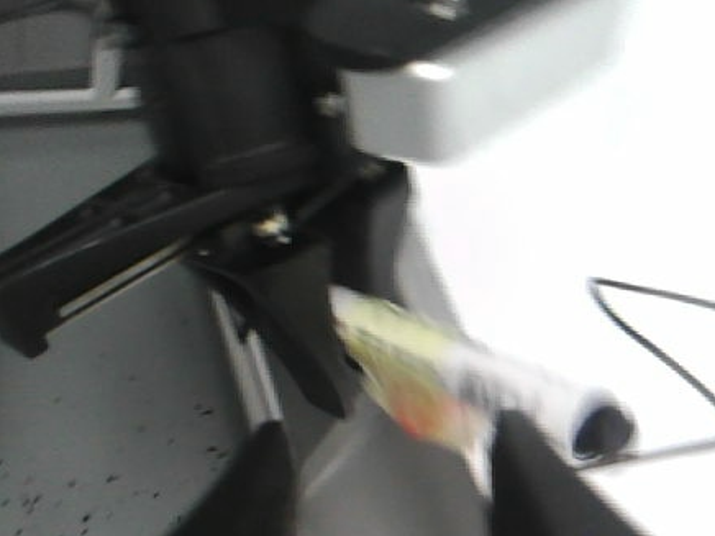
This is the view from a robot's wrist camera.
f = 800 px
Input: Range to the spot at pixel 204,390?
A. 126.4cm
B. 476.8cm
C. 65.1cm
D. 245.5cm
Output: A
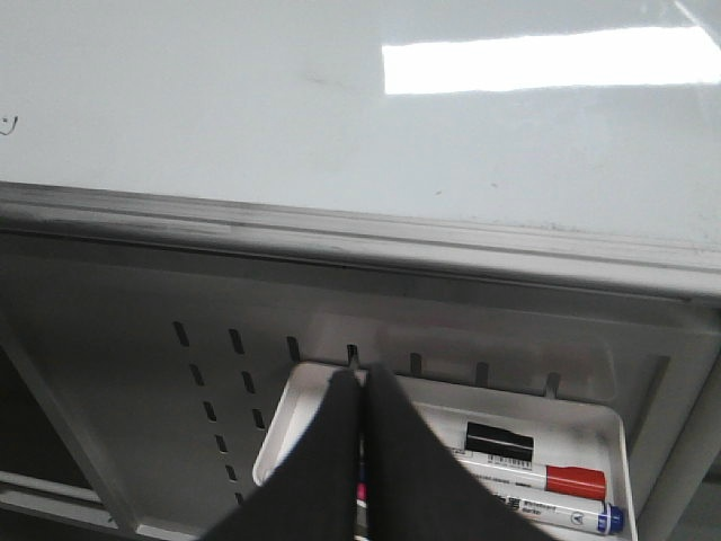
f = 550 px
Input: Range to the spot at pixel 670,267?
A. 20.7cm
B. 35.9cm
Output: A
